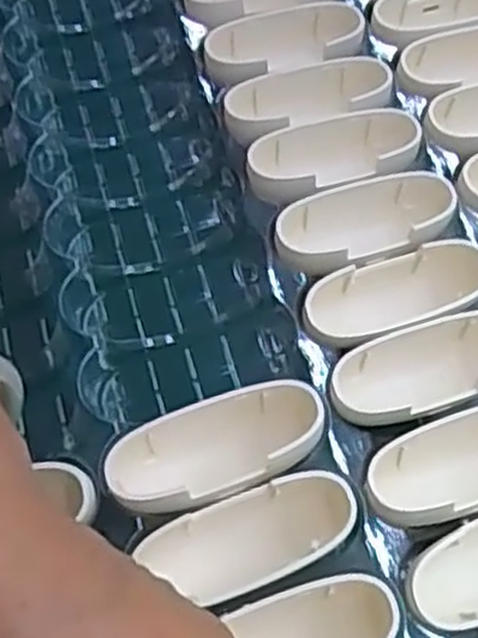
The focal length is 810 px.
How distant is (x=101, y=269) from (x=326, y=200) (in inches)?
3.47

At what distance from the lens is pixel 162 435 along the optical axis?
272 millimetres

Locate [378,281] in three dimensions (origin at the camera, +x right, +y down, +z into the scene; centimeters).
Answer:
(5.1, -1.4, 29.3)

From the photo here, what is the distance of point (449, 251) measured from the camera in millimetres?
288

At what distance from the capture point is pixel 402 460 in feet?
0.894

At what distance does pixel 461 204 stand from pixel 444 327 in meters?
0.051

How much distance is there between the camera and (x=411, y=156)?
30.9 centimetres

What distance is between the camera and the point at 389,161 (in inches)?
12.09

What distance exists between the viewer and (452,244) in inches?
11.28

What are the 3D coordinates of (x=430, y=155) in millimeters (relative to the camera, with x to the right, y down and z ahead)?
(76, -65, 310)

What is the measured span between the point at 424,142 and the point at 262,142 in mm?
64

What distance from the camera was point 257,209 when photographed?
1.002 ft

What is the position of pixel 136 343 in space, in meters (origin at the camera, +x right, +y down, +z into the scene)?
(-0.036, 0.007, 0.301)

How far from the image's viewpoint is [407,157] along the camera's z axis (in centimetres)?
30.9

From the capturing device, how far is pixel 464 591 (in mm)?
253
